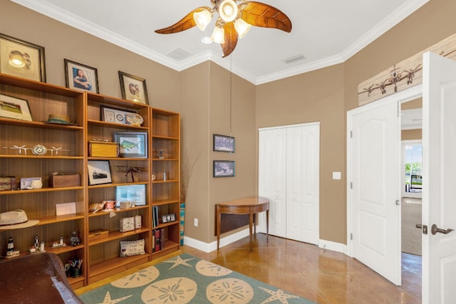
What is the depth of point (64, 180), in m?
2.373
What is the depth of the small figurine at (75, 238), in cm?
246.7
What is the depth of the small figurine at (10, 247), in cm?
211.3
